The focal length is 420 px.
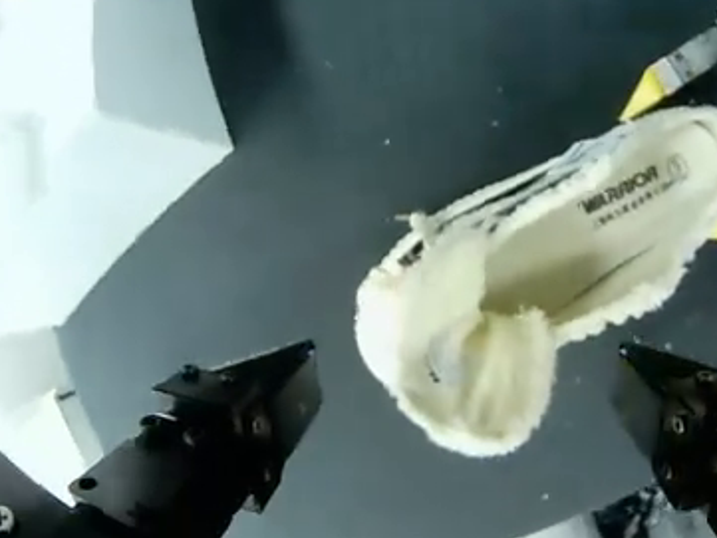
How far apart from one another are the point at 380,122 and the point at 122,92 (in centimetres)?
18.0

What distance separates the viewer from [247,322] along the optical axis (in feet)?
1.09

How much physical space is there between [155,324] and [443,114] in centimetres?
32.4

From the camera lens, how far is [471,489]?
0.932 ft

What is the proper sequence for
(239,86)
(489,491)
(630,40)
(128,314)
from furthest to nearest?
1. (128,314)
2. (239,86)
3. (489,491)
4. (630,40)

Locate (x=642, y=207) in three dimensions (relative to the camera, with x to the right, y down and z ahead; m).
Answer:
(0.162, -0.032, 0.199)

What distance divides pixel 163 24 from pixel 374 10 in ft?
0.59

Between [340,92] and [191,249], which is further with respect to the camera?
[191,249]

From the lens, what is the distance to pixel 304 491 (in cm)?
33.8

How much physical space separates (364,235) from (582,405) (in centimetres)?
19.2

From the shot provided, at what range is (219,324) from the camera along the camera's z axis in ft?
1.13

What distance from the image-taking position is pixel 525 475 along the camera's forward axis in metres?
0.27

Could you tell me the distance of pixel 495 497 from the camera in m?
0.28

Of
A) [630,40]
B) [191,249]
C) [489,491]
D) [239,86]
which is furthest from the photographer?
[191,249]

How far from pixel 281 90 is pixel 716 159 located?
1.019 ft

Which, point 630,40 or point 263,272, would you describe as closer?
point 630,40

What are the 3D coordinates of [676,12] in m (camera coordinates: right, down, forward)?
(0.216, -0.180, 0.190)

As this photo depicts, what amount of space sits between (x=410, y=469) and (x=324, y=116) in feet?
0.89

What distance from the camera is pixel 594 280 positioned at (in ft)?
0.71

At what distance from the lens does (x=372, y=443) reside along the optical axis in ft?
1.01

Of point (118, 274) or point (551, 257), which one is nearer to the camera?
point (551, 257)

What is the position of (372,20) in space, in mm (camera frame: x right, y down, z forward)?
(2, -182, 273)

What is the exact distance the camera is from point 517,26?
23.6cm
